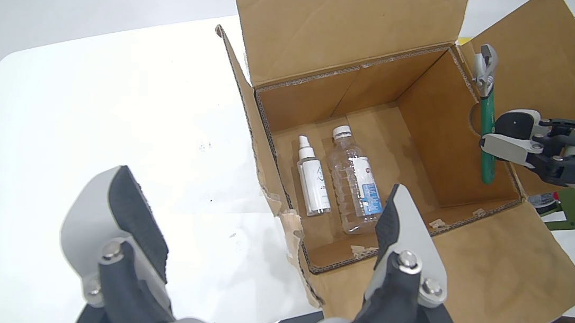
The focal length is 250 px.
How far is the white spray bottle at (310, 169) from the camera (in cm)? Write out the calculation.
Real span ≈ 13.8 cm
Opposite edges: (304, 135), (319, 214)
Span in the image = √((319 - 304)² + (214 - 135)²) = 80 px
Distance from the camera = focal length · real span / span in the image = 250 · 13.8 / 80 = 43.1 cm
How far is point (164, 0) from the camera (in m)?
1.25
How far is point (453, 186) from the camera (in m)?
0.41
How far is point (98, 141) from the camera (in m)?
0.46
